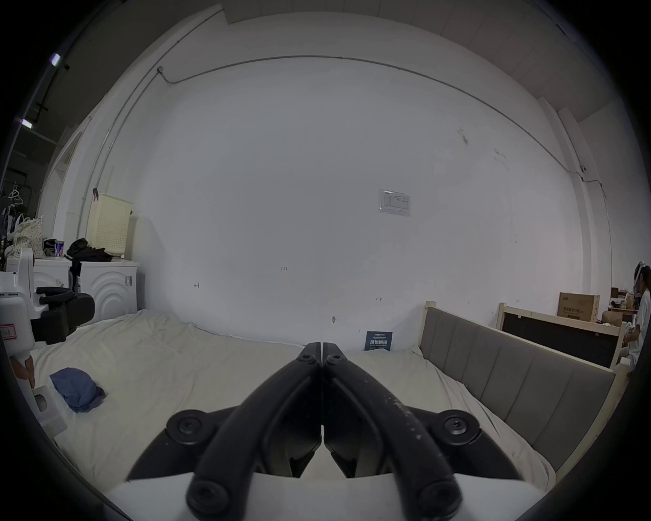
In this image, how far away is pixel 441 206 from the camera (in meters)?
1.21

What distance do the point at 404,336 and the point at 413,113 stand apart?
1808 mm

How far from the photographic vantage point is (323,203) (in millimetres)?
1203

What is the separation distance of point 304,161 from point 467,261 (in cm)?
139.4

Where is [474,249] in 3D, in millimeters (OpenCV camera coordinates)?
(1147, -87, 1203)

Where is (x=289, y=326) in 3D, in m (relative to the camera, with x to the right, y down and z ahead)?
(-0.234, 0.418, 1.167)

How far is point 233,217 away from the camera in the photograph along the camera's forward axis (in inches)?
46.96

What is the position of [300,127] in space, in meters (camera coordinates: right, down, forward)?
(-0.187, -0.999, 1.215)

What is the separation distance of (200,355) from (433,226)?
1598mm

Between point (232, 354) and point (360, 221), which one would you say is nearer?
point (232, 354)

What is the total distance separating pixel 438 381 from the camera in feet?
2.17

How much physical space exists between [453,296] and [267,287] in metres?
1.30

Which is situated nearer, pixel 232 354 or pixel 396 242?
pixel 232 354

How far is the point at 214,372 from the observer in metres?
0.62

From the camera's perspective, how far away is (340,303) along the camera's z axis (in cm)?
118.0

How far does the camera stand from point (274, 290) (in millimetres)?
1177

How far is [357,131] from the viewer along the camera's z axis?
122.1 cm

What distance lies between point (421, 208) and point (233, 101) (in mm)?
1853

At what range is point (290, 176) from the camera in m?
1.21

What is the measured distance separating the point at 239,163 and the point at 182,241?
71.8 cm
